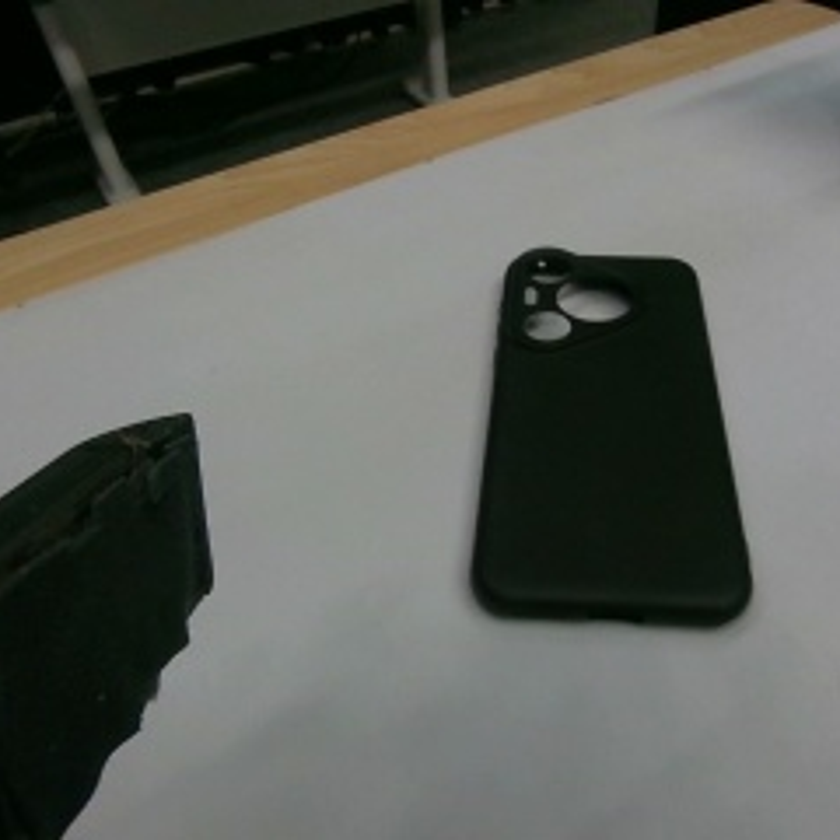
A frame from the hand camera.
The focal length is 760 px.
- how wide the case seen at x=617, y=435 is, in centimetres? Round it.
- 8 cm
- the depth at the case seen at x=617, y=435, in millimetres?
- 242 mm
